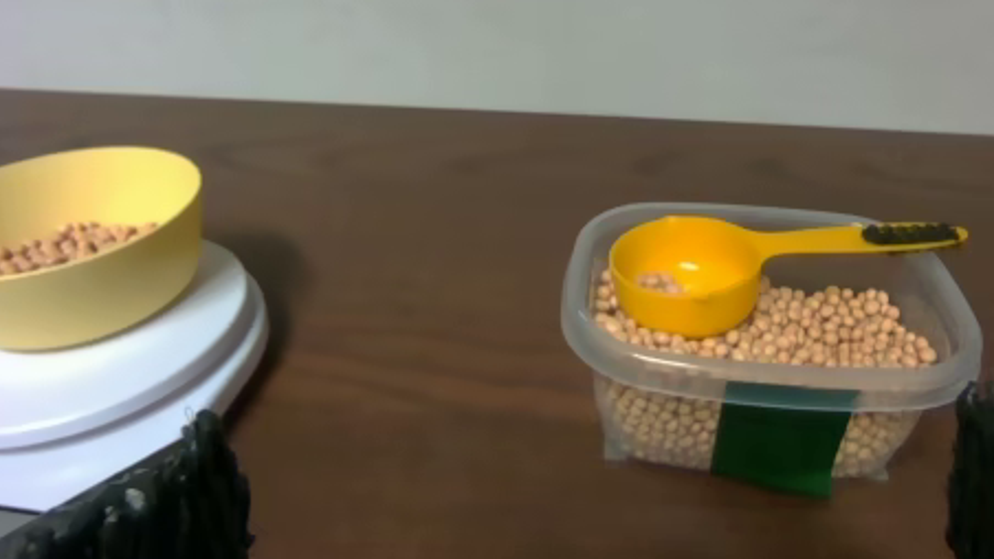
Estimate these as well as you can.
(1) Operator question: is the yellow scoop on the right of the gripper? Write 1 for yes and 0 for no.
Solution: 1
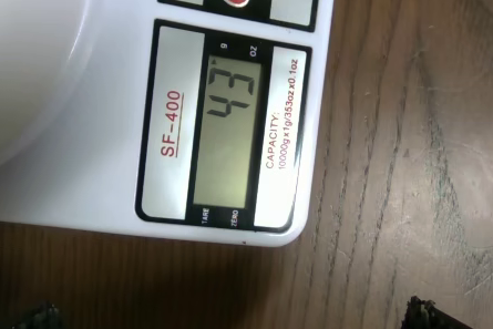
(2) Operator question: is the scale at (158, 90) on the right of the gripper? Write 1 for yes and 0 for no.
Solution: 0
